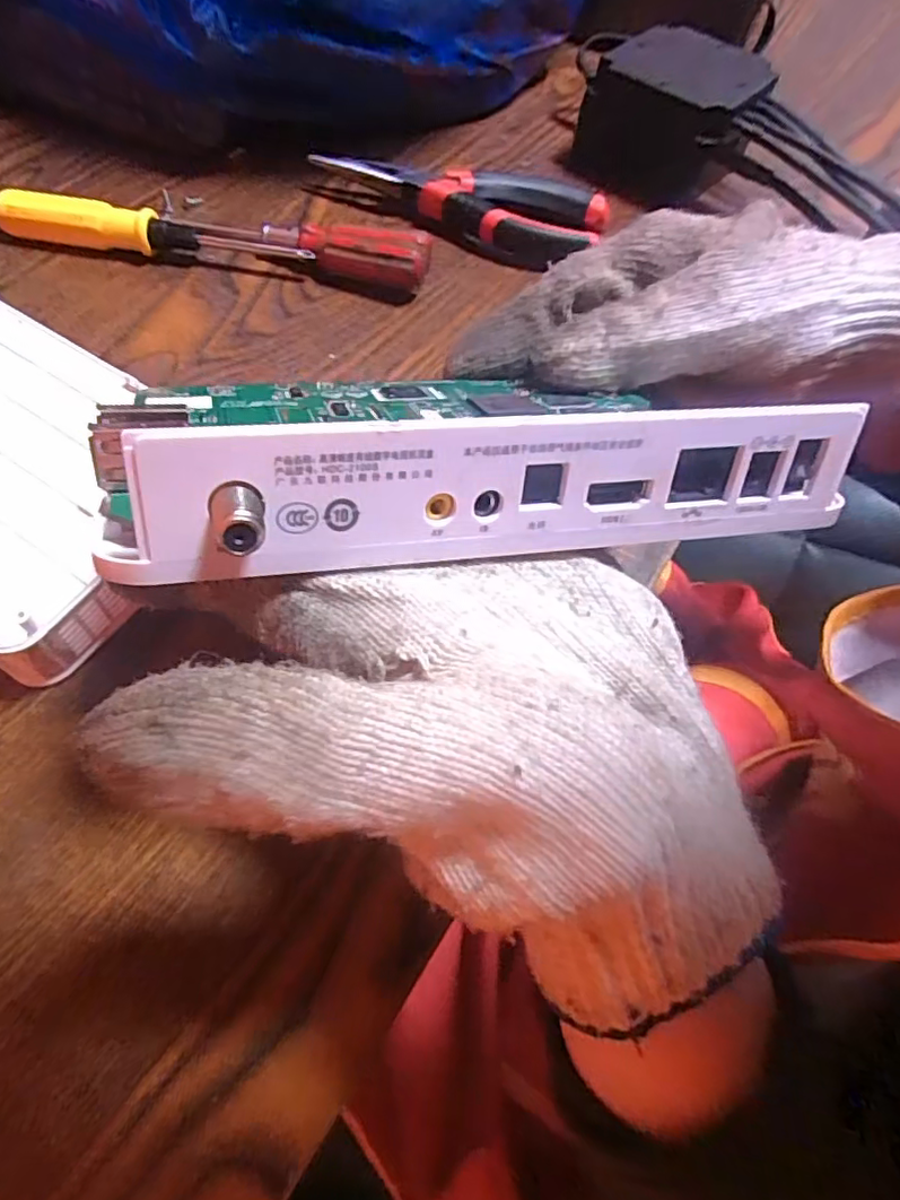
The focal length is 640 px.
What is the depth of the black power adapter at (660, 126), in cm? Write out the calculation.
Opposite edges: (700, 32), (637, 200)
Actual size ≈ 10.0 cm
Size in the image = √((700 - 637)² + (200 - 32)²) = 179 px
Distance = focal length × actual size / size in the image = 640 × 10.0 / 179 = 35.8 cm
